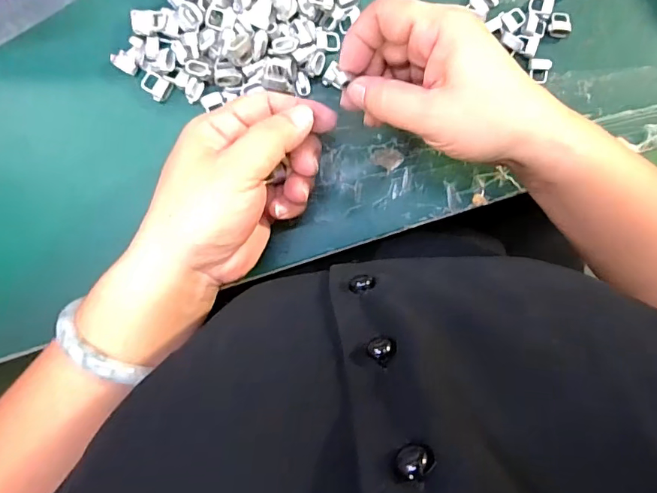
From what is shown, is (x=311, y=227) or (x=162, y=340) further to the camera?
(x=311, y=227)

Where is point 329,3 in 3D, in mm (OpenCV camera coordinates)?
(2, -155, 292)

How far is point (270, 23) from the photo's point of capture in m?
0.293

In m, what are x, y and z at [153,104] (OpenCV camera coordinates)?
(-0.108, -0.092, 0.316)

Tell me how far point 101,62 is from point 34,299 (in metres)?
0.156

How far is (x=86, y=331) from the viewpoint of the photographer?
25.1 centimetres

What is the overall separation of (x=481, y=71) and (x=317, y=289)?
13.1 centimetres

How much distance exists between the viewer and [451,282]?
0.209 metres

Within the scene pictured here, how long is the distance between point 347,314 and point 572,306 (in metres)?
0.098

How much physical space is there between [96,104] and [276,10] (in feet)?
0.422

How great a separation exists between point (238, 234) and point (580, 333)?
0.541 feet

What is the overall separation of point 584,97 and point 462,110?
145 millimetres

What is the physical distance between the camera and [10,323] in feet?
1.083

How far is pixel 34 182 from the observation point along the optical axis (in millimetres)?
329

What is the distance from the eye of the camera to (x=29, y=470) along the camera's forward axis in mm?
248

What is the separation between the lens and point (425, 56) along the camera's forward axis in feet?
0.735

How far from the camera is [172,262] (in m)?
0.241

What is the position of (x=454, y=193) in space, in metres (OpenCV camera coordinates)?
(0.087, -0.037, 0.310)

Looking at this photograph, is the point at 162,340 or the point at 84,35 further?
the point at 84,35

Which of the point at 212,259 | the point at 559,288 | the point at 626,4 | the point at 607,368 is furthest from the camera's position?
the point at 626,4

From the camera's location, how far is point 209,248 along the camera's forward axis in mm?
242

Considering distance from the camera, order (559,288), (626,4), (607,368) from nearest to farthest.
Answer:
1. (607,368)
2. (559,288)
3. (626,4)

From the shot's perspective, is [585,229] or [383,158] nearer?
[585,229]
